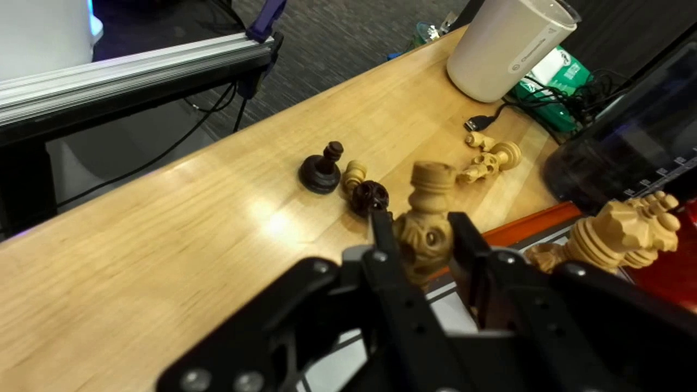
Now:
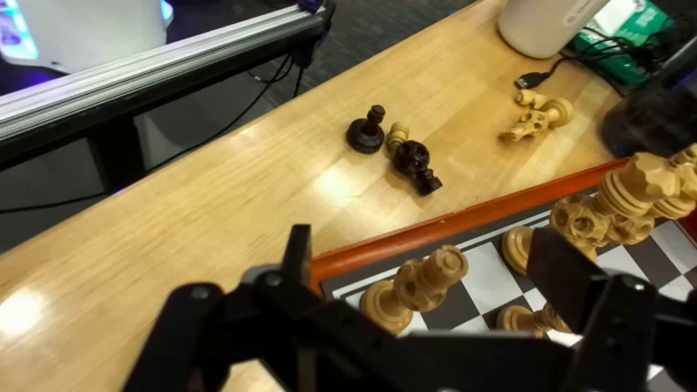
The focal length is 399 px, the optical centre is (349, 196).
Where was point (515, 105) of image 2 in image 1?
[466, 147]
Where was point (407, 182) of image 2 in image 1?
[365, 225]
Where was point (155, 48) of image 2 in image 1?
[78, 66]
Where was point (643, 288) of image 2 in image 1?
on the gripper
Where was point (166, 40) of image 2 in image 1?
[93, 58]
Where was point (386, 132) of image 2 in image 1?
[342, 170]
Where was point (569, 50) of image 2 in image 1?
[510, 97]
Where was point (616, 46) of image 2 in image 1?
[552, 95]
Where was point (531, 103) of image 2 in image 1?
[481, 145]
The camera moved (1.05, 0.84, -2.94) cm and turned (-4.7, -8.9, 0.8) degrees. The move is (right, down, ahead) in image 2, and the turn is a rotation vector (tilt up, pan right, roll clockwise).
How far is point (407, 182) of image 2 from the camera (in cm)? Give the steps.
Same point in image 1: (365, 225)
Lens distortion: small
Without the rotation = (365, 225) rotated by (4.7, 8.9, -0.8) degrees = (428, 192)
Shift in x = 428 − 407 = 21 px
Pixels from centre = 428 − 349 = 79 px
Depth = (focal length × move right − pixels from centre × move ahead) ÷ shift = (399 × 1.05 − 79 × (-2.94)) ÷ 21 = (418.95 − (-232.26)) ÷ 21 = 651.21 ÷ 21 = 31.0 cm
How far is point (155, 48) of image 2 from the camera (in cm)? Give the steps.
Same point in image 1: (78, 66)
Lens distortion: small
Without the rotation = (78, 66) rotated by (4.7, 8.9, -0.8) degrees = (153, 45)
Shift in y = 45 − 48 = -3 px, too small to triangulate
Estimated depth ≈ 42.8 cm
